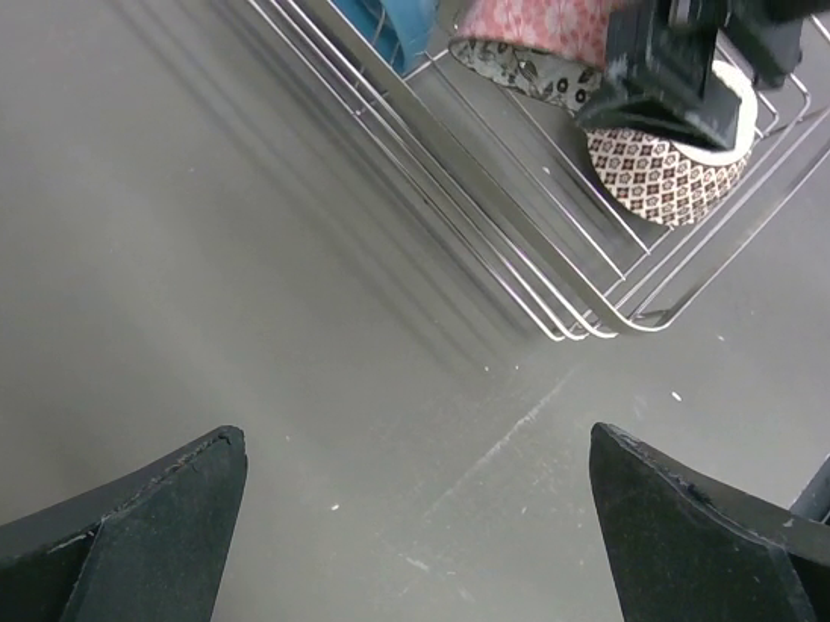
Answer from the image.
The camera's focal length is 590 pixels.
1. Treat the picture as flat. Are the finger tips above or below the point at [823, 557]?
above
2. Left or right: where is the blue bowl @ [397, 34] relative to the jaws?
left
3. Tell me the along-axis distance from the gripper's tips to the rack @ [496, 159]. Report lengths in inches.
11.8
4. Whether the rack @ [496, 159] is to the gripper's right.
yes
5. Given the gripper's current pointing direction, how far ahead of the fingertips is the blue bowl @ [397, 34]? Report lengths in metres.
0.266
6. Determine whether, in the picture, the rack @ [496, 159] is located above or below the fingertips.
above
